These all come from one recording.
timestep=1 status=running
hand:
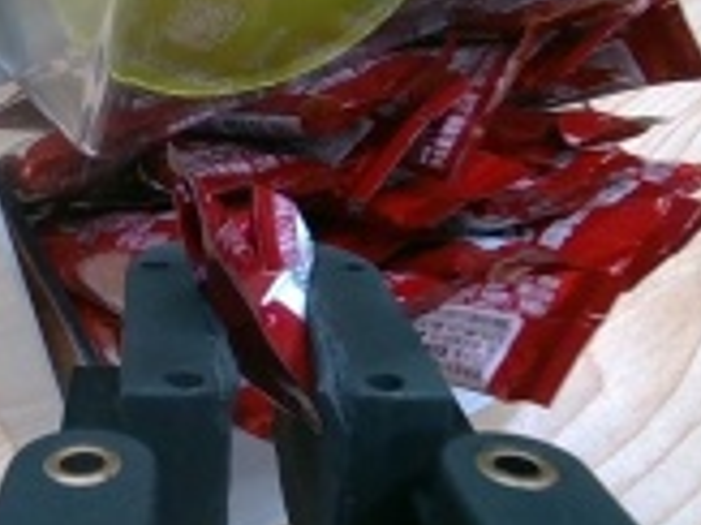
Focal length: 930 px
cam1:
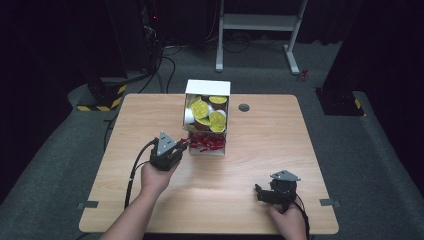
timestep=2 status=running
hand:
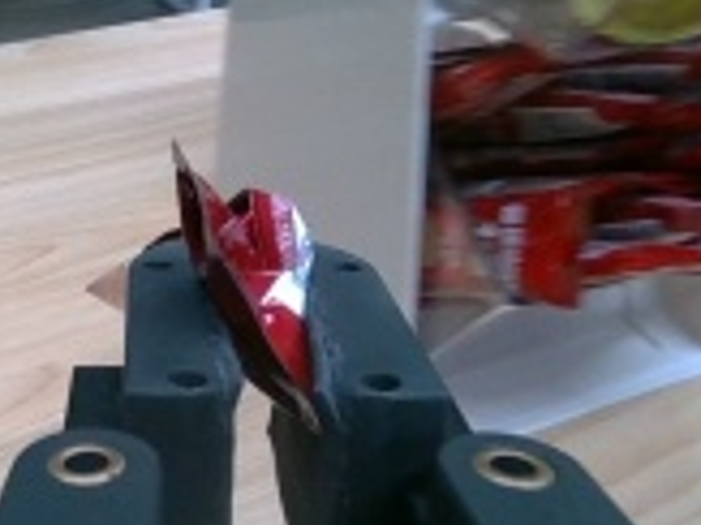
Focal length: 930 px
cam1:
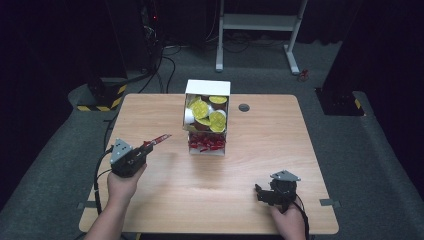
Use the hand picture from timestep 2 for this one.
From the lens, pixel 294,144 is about 11.1 inches away.
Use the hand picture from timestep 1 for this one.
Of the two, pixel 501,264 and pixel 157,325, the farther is pixel 501,264.
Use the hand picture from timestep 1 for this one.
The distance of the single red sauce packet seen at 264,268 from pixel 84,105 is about 1.5 inches.
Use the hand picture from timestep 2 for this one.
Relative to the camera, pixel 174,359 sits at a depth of 3.3 inches.
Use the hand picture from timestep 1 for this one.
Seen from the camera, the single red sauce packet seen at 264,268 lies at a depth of 4.1 inches.
